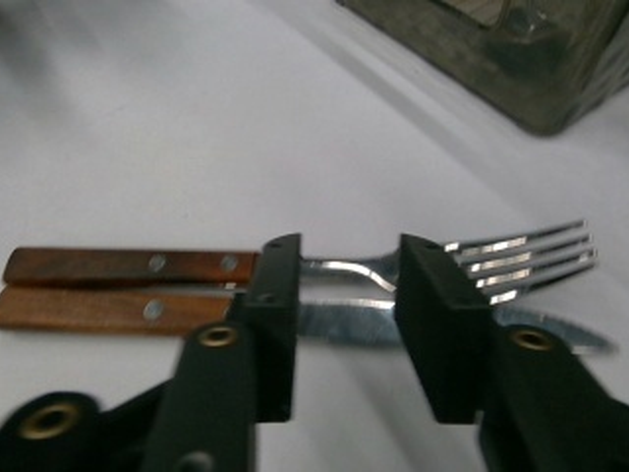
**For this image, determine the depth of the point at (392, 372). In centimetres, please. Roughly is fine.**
13

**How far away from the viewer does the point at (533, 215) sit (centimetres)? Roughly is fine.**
15

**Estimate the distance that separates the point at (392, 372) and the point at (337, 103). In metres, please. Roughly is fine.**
0.12

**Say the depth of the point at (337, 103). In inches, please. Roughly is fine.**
8

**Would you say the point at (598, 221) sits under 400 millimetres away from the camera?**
yes

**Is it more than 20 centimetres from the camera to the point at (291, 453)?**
no

